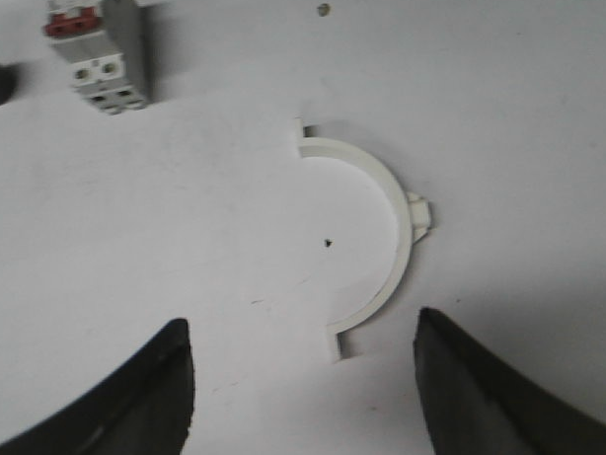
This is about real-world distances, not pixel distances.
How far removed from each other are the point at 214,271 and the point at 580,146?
0.245m

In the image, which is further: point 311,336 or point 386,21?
point 386,21

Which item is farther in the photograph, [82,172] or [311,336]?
[82,172]

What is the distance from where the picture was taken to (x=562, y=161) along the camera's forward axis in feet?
1.011

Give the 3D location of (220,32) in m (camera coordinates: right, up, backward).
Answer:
(-0.059, 0.141, -0.348)

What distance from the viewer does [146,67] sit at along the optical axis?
34.8 centimetres

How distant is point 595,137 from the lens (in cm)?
31.0

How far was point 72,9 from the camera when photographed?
282 mm

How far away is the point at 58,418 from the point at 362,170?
0.264 meters

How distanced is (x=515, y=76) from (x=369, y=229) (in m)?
0.141

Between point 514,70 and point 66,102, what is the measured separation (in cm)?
31.0

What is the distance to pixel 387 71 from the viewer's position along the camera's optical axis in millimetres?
330

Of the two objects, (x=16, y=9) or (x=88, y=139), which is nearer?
(x=88, y=139)

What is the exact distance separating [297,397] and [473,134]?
0.653ft

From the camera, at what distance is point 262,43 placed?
1.127ft

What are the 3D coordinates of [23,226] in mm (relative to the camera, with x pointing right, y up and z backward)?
(-189, 1, -331)

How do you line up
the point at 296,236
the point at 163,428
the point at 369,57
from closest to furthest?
1. the point at 163,428
2. the point at 296,236
3. the point at 369,57

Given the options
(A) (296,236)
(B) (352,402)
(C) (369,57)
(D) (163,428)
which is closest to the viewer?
(D) (163,428)

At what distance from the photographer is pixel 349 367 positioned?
11.61 inches

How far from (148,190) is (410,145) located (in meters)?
0.177

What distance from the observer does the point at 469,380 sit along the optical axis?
0.084m

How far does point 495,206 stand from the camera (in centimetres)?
30.6

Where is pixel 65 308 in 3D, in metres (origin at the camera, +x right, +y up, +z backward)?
(-0.154, -0.052, -0.317)
